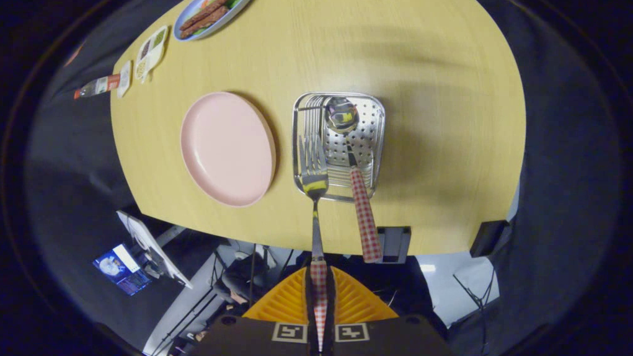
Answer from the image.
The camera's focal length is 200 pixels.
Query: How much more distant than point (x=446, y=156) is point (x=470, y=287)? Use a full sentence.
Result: With point (x=446, y=156) set to zero depth, point (x=470, y=287) sits at 81.4 centimeters.
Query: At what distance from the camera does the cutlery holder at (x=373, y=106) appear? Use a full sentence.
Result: The camera sees the cutlery holder at (x=373, y=106) at a depth of 22.0 centimeters.
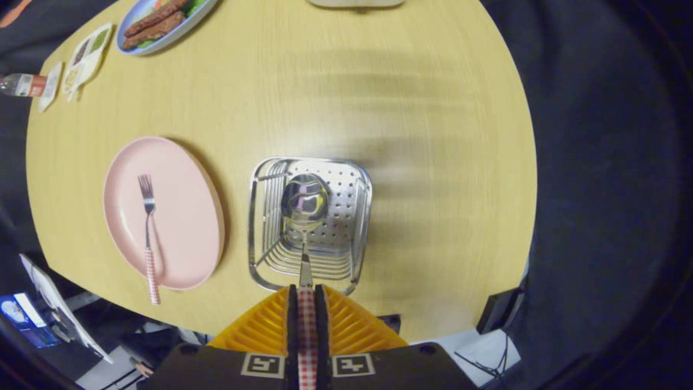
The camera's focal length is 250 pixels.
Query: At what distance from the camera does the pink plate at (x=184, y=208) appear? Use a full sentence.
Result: The camera sees the pink plate at (x=184, y=208) at a depth of 23.5 centimeters.
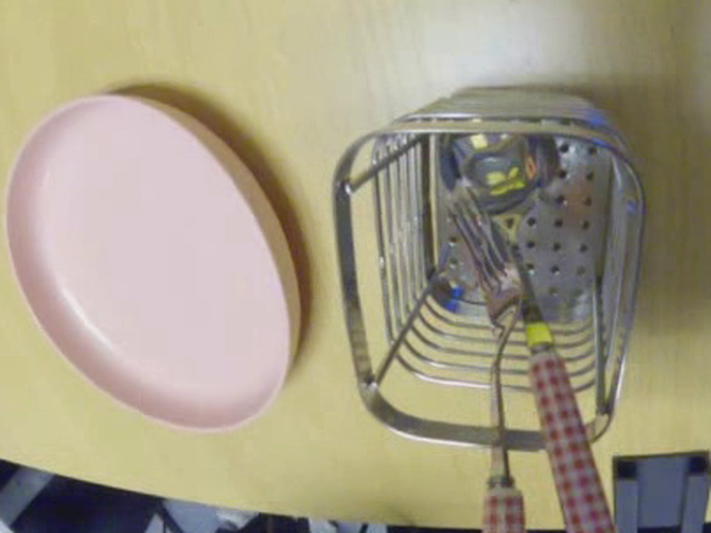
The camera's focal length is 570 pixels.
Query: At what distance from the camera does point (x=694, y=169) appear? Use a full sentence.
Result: The camera sees point (x=694, y=169) at a depth of 19.0 centimeters.
